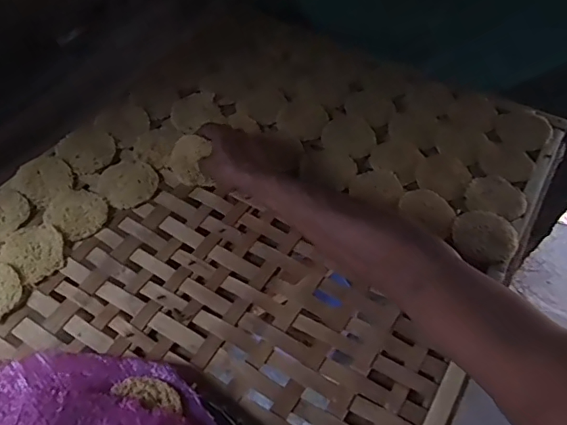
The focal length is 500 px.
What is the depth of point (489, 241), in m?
0.634
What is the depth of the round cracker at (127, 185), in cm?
68.6
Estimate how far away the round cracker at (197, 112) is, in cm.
77.2
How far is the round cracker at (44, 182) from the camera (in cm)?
67.9
